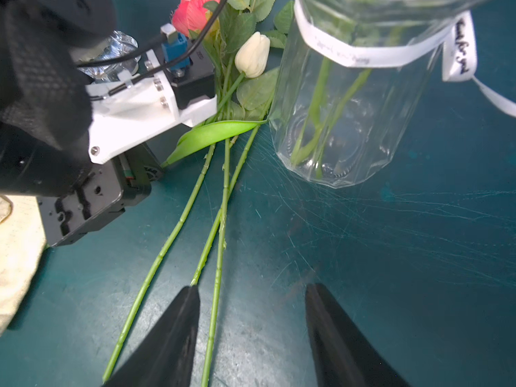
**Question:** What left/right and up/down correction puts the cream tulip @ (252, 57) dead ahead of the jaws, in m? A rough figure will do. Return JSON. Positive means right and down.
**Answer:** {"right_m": 0.00, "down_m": -0.08}

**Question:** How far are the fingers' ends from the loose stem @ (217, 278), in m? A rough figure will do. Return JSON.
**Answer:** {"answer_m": 0.13}

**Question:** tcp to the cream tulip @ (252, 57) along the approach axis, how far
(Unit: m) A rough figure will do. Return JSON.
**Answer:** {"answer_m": 0.22}

